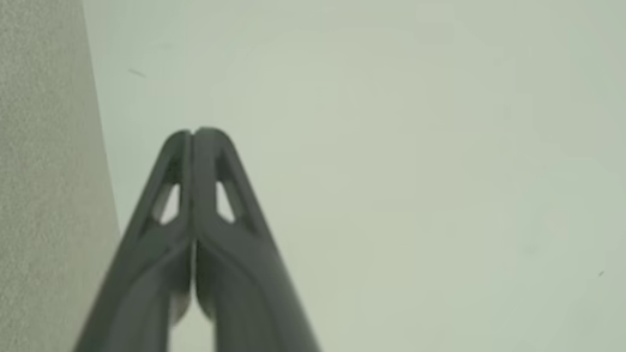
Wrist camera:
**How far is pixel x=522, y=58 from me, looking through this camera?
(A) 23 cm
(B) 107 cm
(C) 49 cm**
(C) 49 cm

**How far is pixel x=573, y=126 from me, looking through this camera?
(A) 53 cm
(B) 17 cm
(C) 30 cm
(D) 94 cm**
(A) 53 cm

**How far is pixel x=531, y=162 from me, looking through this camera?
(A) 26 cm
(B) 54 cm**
(B) 54 cm

